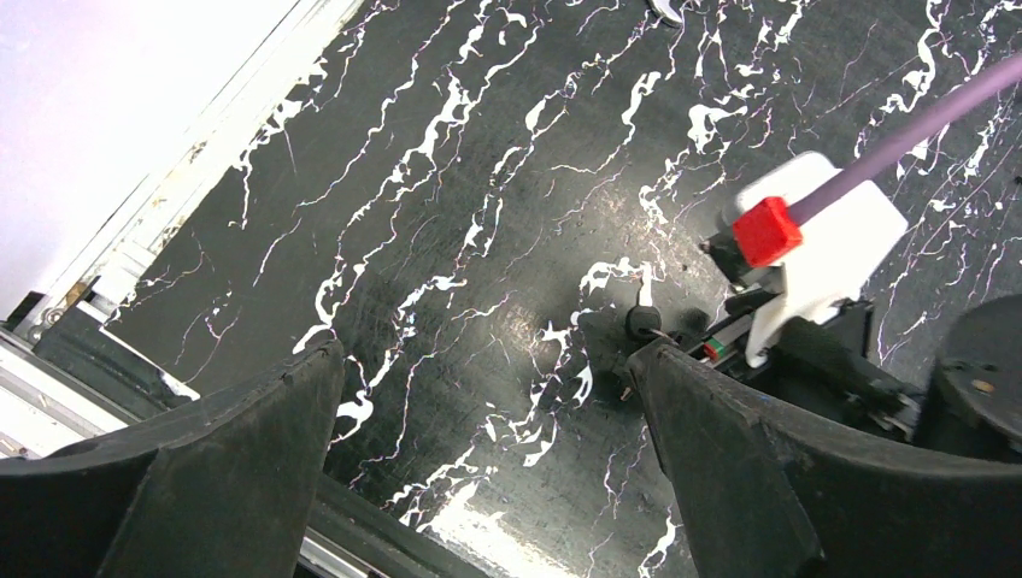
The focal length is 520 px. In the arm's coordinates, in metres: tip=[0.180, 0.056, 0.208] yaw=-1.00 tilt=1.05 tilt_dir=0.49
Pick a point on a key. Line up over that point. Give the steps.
Key: at (644, 313)
Where the gripper would land: (455, 369)
Gap right in the image ≈ 0.130 m
Gap up in the image ≈ 0.039 m
Image right, in the arm's axes = (cos(yaw), sin(yaw)) = (cos(-1.00), sin(-1.00)) = (0.540, -0.841)
Image up, in the arm's axes = (-sin(yaw), cos(yaw)) = (0.841, 0.540)
Move = gap right · image right + gap up · image up = 0.130 · (0.540, -0.841) + 0.039 · (0.841, 0.540) = (0.103, -0.088) m
New position = tip + move = (0.180, 0.056) + (0.103, -0.088) = (0.283, -0.032) m
Distance to move = √(0.103² + (-0.088)²) = 0.135 m
Lined up already (within 0.02 m)? 0.135 ≥ 0.02, so no
